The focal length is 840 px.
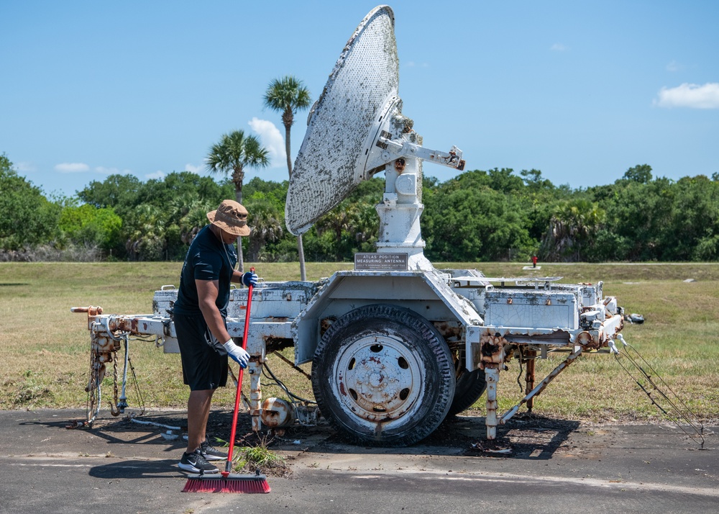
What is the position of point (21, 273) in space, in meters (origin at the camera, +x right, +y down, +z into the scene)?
(-17.66, 0.88, 44.06)

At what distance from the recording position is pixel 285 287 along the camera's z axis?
8.06 metres

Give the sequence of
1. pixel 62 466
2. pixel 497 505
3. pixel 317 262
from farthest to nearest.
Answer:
pixel 317 262
pixel 62 466
pixel 497 505

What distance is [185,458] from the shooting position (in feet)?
20.7

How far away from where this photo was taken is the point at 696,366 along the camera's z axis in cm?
1154

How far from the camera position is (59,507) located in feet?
17.6

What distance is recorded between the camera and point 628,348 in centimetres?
1470

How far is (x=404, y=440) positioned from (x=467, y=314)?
1.22 metres

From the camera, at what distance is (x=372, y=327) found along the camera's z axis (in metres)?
7.38

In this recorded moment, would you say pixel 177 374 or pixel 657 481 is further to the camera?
pixel 177 374

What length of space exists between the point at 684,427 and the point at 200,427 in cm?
480

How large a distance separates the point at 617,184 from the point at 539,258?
20.7 meters

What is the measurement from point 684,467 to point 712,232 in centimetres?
4691

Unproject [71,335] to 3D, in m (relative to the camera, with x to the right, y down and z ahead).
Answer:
(-6.09, 1.65, 17.84)

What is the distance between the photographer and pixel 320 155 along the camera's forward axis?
313 inches

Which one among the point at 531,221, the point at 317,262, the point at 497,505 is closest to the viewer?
the point at 497,505

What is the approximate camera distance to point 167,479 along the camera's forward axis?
611 cm

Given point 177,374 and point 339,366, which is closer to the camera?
point 339,366

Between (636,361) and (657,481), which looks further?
(636,361)

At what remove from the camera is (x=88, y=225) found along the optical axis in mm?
71875

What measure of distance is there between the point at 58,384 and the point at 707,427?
307 inches

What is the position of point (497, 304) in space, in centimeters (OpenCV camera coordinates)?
(117, 40, 716)

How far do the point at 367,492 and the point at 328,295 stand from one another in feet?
7.95
